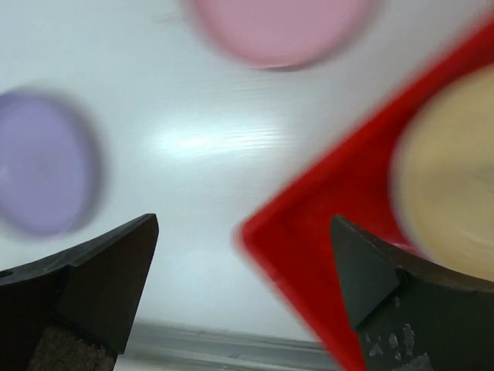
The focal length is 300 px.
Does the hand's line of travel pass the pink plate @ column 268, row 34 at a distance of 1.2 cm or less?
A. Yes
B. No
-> B.
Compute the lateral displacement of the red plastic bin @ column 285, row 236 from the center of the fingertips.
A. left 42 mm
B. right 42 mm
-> B.
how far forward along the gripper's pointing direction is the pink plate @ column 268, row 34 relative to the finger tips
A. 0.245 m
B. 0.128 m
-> A.
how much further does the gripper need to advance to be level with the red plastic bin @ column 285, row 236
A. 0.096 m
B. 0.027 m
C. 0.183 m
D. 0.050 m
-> A.
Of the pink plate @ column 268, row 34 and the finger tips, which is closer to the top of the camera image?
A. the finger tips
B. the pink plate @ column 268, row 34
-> B.
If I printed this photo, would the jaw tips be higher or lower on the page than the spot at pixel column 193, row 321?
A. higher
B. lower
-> A.
